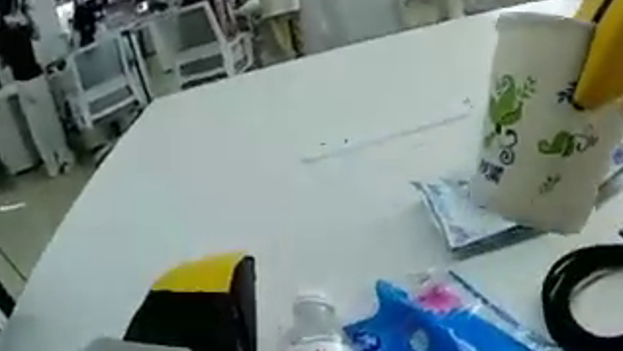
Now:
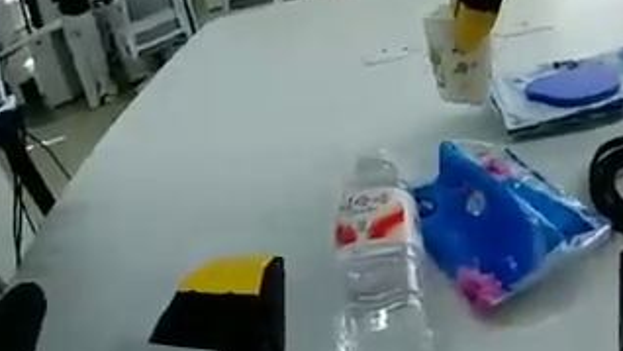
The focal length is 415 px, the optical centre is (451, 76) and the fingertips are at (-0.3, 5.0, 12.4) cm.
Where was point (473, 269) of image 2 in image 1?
out of view
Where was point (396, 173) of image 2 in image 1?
[334, 315]
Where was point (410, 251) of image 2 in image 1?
out of view
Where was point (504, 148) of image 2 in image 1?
[448, 269]
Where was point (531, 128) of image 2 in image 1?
[477, 243]
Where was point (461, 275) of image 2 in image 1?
out of view
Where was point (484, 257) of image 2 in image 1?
out of view
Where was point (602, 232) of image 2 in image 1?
out of view
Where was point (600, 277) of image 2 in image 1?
out of view
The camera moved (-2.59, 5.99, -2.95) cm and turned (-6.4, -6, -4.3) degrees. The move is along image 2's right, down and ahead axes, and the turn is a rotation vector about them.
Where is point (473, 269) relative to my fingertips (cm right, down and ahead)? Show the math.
Match in image 1: out of view, so can't triangulate
Depth by eye ≈ 23.6 cm
Right of the camera ≈ 1.3 cm
Down from the camera ≈ 11.9 cm
From the fingertips = (right, down, depth) − fingertips = (1.3, 11.9, 23.6) − (-0.3, 5.0, 12.4) = (1.6, 6.9, 11.2) cm
If I closed now, would that point be between the fingertips? no
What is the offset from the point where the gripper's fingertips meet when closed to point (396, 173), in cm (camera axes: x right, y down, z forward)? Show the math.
Match in image 1: (334, 315)
Lens distortion: too large to triangulate
Depth by eye ≈ 28.9 cm
Right of the camera ≈ -3.9 cm
Down from the camera ≈ 7.0 cm
From the fingertips = (right, down, depth) − fingertips = (-3.9, 7.0, 28.9) − (-0.3, 5.0, 12.4) = (-3.6, 2.0, 16.5) cm
If I closed now, would that point be between the fingertips? no
